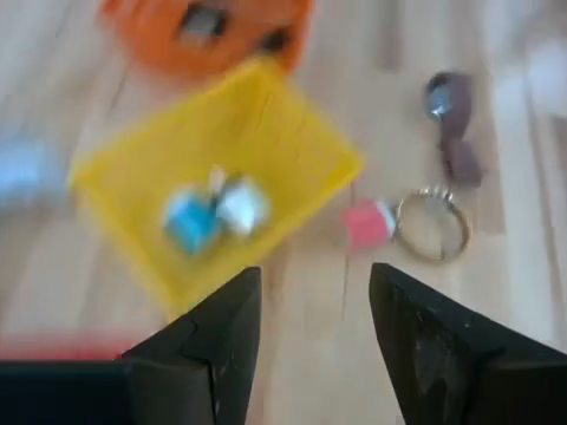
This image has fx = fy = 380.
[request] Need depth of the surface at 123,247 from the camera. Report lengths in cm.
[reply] 21.3 centimeters
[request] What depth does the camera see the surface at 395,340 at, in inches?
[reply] 3.5 inches
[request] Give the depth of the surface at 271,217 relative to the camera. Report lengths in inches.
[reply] 11.3 inches
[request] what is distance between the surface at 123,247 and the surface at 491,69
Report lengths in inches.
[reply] 14.9 inches
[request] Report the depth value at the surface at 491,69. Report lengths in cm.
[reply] 38.0 centimeters
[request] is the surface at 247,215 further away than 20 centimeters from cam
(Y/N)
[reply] Y
